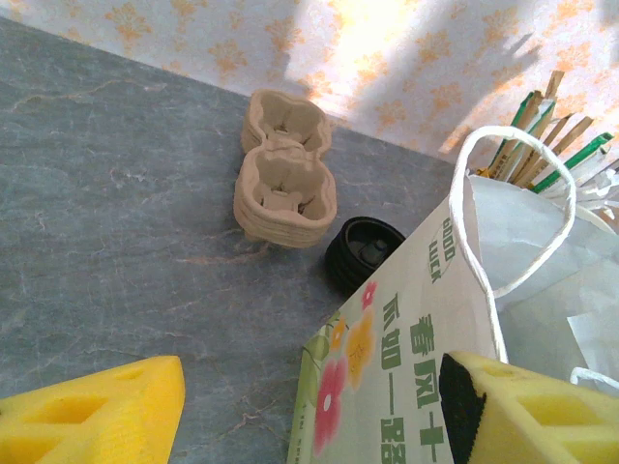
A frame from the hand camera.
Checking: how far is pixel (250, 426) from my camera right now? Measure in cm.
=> Looks like 33.2 centimetres.
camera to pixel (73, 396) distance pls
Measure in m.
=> I'd estimate 0.072 metres.
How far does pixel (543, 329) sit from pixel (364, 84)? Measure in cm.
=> They're about 47.7 centimetres apart.
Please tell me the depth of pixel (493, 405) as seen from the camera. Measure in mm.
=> It's 67 millimetres away.
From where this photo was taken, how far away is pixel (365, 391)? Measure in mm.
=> 223 millimetres, roughly.
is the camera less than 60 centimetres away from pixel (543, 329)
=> Yep.
